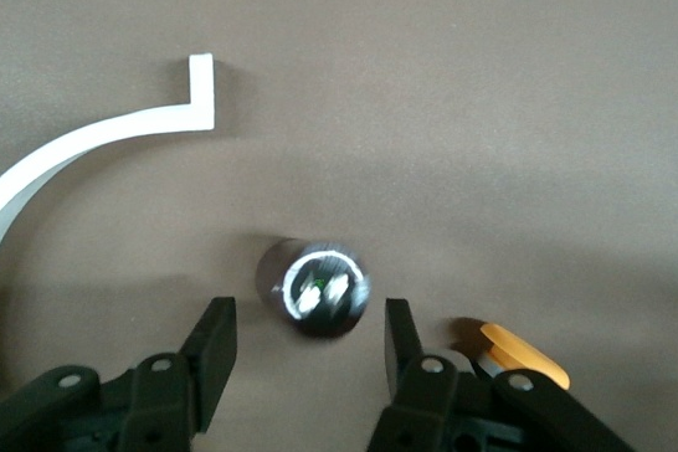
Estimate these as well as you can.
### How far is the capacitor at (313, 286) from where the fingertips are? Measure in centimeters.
3.1

